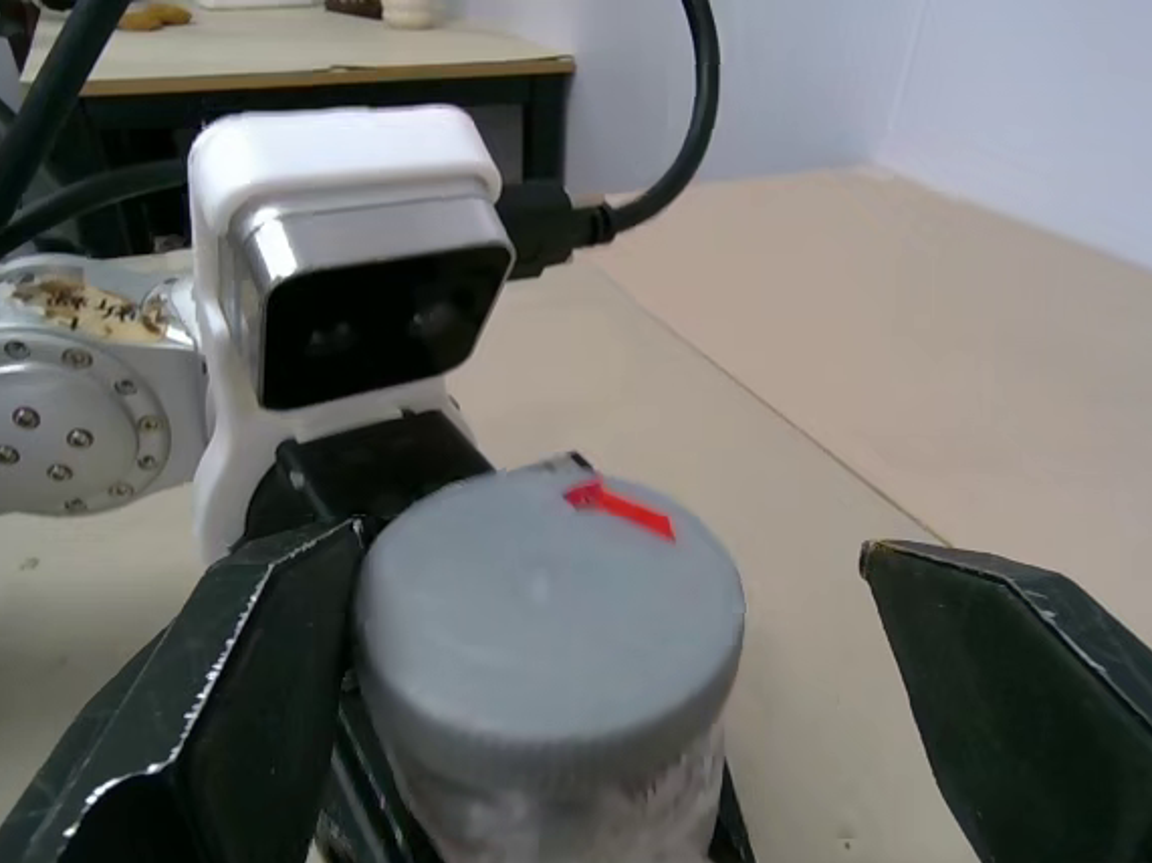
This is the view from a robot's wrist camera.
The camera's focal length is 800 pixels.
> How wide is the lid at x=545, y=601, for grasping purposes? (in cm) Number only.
4.3
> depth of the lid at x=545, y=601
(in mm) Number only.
89
